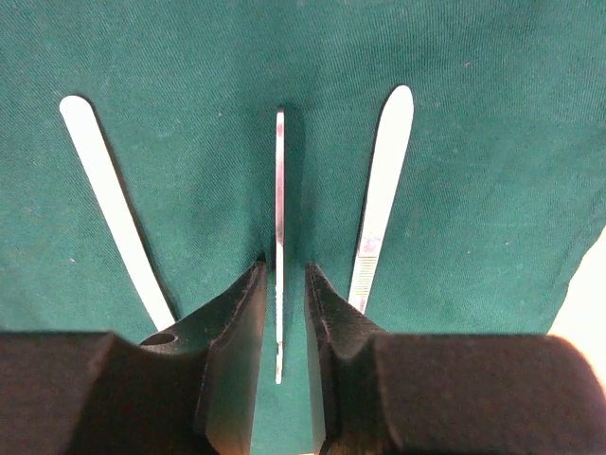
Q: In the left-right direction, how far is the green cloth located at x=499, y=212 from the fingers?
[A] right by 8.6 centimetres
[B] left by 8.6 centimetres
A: [A]
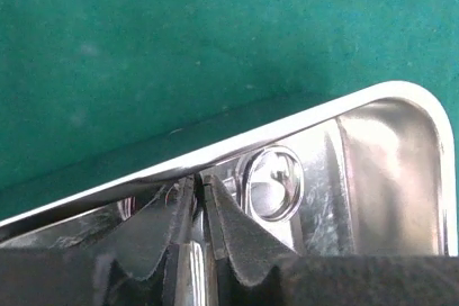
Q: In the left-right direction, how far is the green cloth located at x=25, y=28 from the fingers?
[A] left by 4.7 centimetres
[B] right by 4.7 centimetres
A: [A]
